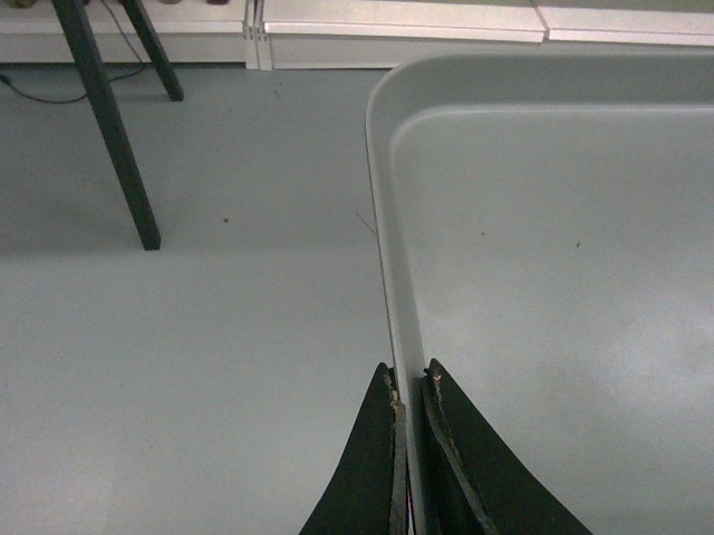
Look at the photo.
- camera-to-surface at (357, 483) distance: 6.5 centimeters
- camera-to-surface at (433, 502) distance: 8.6 centimeters
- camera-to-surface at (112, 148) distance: 91.6 centimeters
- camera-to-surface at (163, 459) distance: 84.5 centimeters
